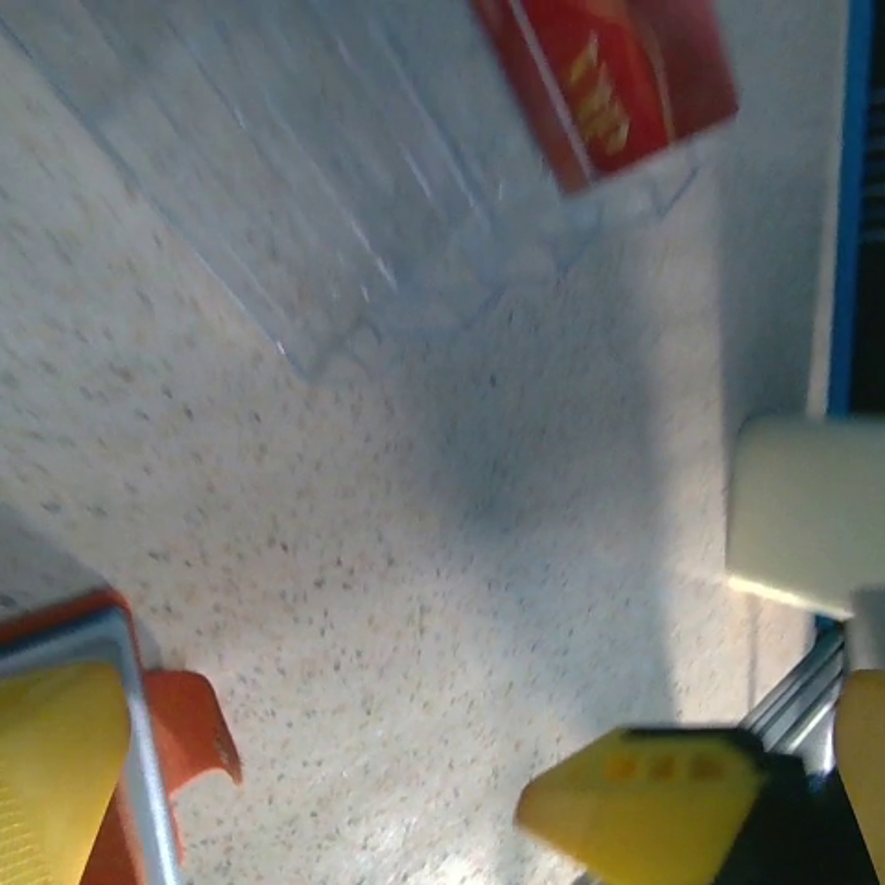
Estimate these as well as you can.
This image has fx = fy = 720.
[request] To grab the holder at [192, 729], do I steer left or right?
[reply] left
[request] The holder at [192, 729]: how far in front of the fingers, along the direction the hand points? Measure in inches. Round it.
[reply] 4 inches
